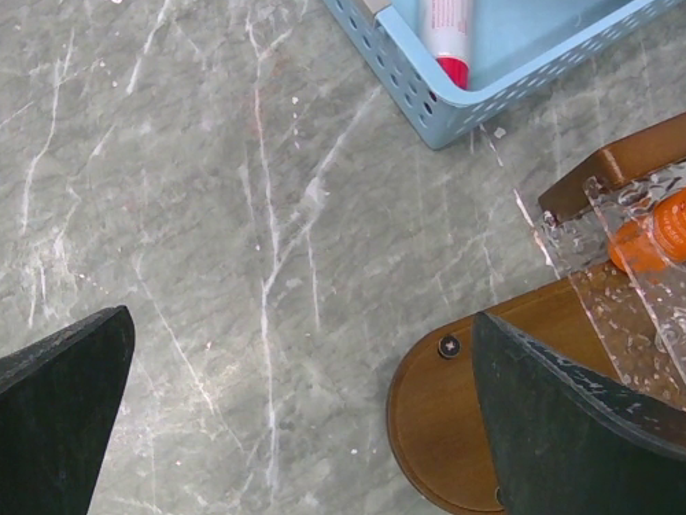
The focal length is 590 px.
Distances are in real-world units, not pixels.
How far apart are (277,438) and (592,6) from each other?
1.102 feet

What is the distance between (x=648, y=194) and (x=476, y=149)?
11.5 centimetres

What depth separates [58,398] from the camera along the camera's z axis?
107mm

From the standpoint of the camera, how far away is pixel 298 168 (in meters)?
0.36

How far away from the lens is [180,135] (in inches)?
13.98

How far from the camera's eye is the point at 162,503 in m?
0.31

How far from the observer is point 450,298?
0.34 m

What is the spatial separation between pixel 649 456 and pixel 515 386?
4.7 cm

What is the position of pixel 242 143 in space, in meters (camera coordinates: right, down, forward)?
(-0.061, -0.069, 0.357)

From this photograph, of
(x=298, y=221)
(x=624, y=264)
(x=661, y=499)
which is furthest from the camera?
(x=298, y=221)

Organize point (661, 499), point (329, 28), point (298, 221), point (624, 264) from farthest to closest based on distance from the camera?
point (329, 28) → point (298, 221) → point (624, 264) → point (661, 499)

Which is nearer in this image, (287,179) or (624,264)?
(624,264)

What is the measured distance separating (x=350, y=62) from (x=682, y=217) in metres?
0.21

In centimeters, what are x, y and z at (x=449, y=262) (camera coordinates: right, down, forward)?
(6.2, 0.3, 35.0)

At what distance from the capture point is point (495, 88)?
28.2 cm

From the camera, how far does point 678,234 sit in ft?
0.87

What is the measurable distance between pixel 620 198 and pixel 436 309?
116 mm

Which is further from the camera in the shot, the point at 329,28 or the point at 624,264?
the point at 329,28

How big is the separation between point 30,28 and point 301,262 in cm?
22.8

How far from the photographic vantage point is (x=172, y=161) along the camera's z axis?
351mm

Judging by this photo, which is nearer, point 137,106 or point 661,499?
point 661,499

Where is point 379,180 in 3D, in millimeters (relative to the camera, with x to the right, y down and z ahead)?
(21, -46, 358)

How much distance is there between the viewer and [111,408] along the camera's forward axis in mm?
137
